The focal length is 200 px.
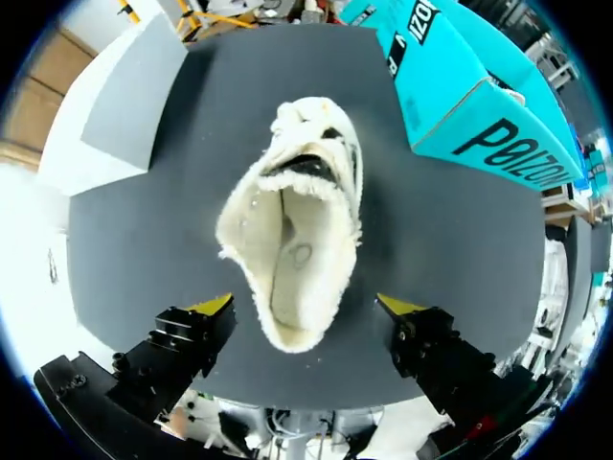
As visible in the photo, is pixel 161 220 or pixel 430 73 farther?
pixel 161 220

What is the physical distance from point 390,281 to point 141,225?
1.160ft

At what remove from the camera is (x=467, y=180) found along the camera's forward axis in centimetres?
22.1

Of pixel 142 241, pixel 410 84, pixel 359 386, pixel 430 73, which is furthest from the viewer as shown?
pixel 142 241

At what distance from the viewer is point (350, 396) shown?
0.206 m

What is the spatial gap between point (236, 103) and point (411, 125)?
23.9 centimetres

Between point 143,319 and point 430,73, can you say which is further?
point 143,319

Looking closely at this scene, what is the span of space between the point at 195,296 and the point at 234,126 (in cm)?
22.8

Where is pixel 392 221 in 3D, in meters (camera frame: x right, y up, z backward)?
(0.101, 0.006, -0.221)

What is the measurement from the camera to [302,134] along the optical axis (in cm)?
14.2

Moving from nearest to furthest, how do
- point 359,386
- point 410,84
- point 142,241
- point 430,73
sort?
point 430,73, point 410,84, point 359,386, point 142,241

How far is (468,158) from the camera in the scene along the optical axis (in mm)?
195

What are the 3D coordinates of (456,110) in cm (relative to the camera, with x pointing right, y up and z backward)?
(13.5, 10.4, -12.1)

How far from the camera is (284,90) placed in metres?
0.236

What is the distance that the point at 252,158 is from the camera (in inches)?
9.09

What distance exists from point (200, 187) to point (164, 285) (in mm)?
147

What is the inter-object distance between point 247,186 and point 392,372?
0.942 ft

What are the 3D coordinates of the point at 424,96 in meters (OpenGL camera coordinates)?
(0.133, 0.145, -0.162)

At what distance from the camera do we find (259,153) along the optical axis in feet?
0.758

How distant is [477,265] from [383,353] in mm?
184

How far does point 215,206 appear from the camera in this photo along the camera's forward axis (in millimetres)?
229

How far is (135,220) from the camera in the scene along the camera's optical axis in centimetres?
23.2

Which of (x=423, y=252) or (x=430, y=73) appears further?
(x=423, y=252)
